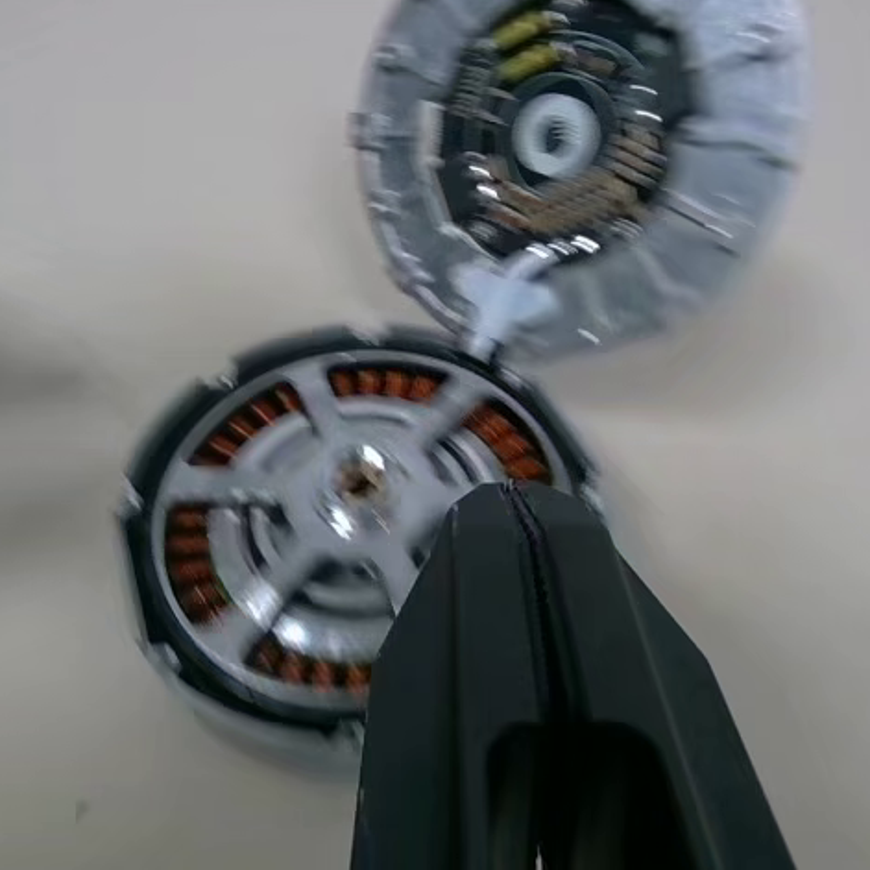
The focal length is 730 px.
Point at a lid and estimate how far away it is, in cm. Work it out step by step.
Pixel: (612, 126)
Opposite edges: (361, 170), (793, 170)
Size in pixels = 793 − 361 = 432 px
Physical size ≈ 9.3 cm
Distance from the camera = focal length × physical size / size in pixels = 730 × 9.3 / 432 = 15.7 cm
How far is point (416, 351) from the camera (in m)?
0.168
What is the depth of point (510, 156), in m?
0.159
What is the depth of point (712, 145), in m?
0.134
